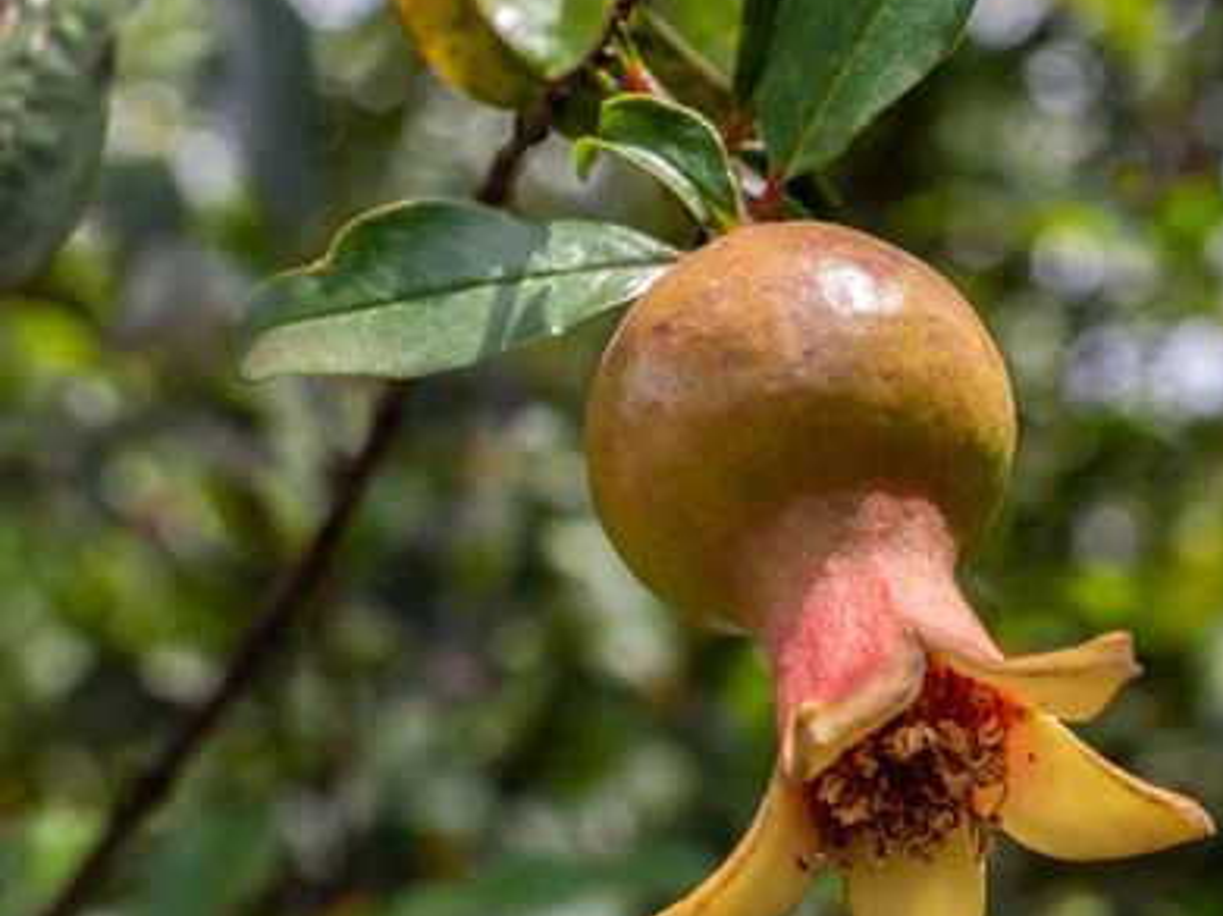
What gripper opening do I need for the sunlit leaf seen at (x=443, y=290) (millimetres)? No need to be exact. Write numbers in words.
fifteen millimetres
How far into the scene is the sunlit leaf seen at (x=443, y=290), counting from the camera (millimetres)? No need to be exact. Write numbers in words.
two hundred sixty-five millimetres
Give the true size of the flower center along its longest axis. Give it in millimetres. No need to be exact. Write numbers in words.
twenty-three millimetres
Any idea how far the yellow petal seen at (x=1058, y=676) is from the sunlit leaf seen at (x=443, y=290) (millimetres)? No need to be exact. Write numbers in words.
sixty-five millimetres
